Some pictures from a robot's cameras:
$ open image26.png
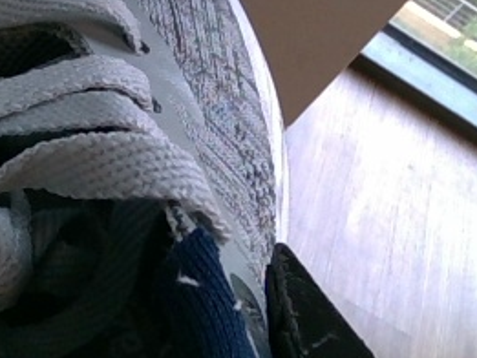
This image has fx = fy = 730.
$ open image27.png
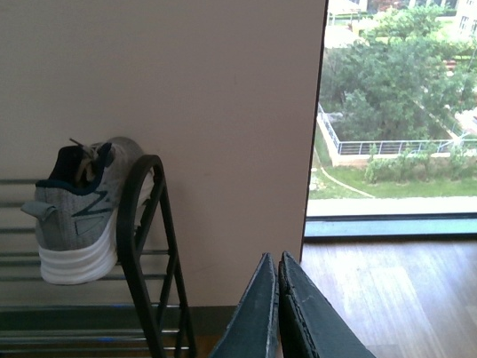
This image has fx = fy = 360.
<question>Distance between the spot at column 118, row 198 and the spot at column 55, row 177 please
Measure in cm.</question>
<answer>My estimate is 7.4 centimeters.</answer>
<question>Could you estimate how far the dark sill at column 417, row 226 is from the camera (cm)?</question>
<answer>It's roughly 116.3 centimeters from the lens.</answer>
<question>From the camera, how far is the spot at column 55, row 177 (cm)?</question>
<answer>It's roughly 37.5 centimeters from the lens.</answer>
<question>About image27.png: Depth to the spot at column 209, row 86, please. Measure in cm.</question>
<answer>It's roughly 52.9 centimeters from the lens.</answer>
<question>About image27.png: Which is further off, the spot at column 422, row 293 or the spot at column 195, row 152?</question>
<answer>The spot at column 422, row 293 is deeper.</answer>
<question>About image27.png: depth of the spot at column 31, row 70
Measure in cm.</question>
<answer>The depth is 51.1 centimeters.</answer>
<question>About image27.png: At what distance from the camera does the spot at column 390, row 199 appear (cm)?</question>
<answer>Depth: 117.7 centimeters.</answer>
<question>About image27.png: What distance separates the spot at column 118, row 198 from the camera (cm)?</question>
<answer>Around 42.5 centimeters.</answer>
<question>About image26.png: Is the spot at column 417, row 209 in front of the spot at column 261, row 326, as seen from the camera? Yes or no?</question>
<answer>No</answer>
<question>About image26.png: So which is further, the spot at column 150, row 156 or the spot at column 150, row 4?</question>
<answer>That's the spot at column 150, row 4.</answer>
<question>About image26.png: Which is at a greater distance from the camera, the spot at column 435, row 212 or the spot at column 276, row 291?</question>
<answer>That's the spot at column 435, row 212.</answer>
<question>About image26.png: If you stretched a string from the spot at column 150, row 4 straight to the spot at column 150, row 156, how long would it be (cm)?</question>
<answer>I get 5.4 centimeters.</answer>
